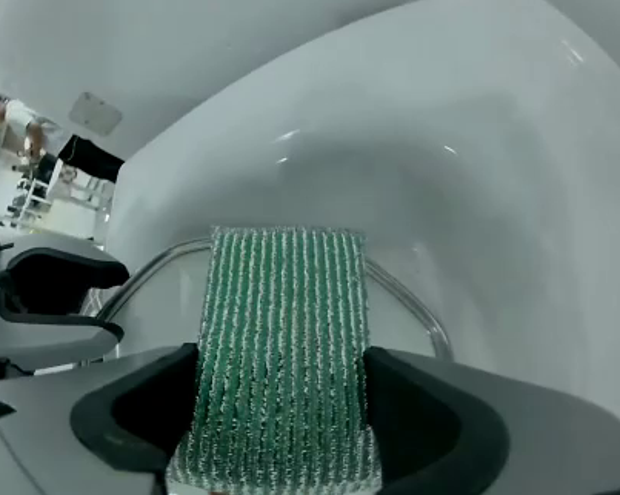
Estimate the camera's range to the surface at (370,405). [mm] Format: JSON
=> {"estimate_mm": 79}
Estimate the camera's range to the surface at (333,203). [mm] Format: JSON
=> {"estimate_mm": 161}
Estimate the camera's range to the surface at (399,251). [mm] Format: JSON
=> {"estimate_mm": 179}
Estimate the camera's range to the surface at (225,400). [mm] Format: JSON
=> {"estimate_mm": 72}
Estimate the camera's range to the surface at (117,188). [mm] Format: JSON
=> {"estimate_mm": 195}
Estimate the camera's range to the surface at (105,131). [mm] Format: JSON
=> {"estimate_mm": 206}
